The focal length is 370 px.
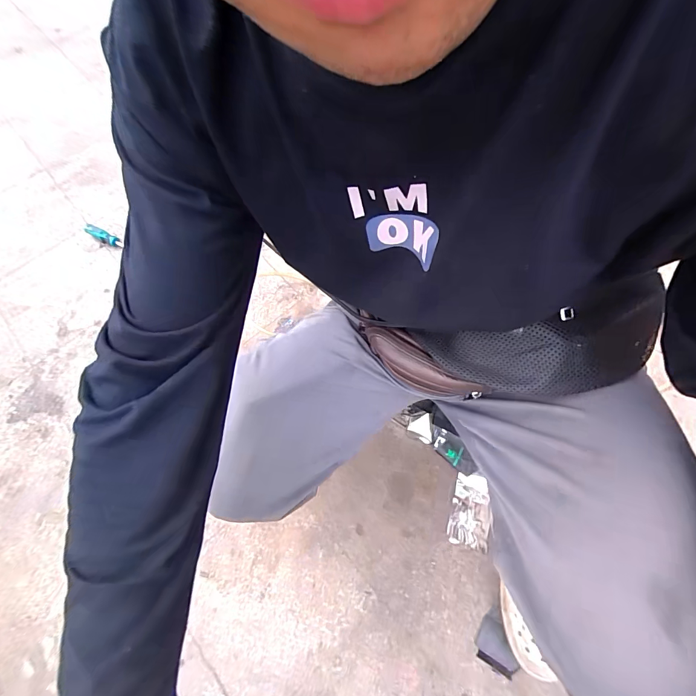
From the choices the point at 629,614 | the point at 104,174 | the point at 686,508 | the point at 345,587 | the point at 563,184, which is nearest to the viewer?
the point at 563,184

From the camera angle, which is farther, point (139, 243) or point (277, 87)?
point (139, 243)

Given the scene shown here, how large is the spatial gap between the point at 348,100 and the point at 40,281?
44.15 inches

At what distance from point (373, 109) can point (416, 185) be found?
2.36 inches

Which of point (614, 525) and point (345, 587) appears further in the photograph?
point (345, 587)

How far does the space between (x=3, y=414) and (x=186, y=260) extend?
0.88m

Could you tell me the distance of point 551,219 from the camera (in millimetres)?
206

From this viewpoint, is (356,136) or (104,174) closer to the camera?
(356,136)

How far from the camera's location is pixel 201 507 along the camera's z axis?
0.30 meters

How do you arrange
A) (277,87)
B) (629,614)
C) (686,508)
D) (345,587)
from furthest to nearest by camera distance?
1. (345,587)
2. (686,508)
3. (629,614)
4. (277,87)

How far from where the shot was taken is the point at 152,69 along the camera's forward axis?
214 mm

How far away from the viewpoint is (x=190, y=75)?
0.21 meters

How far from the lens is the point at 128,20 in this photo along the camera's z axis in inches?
8.19

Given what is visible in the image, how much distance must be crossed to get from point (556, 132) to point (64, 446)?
101.8cm

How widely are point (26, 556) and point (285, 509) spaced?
2.003ft

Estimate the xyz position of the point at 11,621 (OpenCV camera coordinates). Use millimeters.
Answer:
(-616, 501, 671)

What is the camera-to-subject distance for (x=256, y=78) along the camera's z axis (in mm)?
210

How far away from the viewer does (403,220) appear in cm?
28.3

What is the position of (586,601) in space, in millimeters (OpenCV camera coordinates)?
(163, 174, 251)

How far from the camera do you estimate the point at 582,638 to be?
0.803ft

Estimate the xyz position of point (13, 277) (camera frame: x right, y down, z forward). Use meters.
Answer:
(-0.912, -0.194, 0.998)

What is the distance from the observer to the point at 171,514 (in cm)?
28.0

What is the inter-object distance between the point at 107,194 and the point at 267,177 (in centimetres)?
117.3
